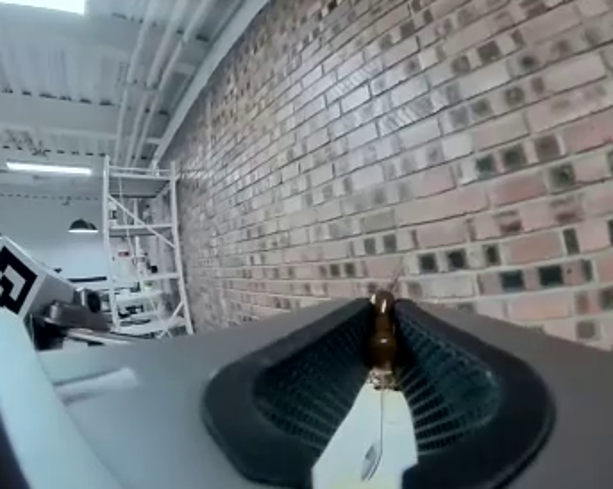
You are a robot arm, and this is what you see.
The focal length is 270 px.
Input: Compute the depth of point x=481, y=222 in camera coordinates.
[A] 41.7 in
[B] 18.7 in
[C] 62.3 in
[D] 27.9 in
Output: B
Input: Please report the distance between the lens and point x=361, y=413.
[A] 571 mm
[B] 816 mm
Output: A
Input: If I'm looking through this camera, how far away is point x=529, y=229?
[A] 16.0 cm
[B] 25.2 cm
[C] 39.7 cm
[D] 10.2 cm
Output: C
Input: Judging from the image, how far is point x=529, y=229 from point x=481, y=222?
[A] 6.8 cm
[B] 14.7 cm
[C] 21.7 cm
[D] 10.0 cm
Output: D
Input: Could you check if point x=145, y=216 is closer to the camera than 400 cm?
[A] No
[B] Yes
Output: B
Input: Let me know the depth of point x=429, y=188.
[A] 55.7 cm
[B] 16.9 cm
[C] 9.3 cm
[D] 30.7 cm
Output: A
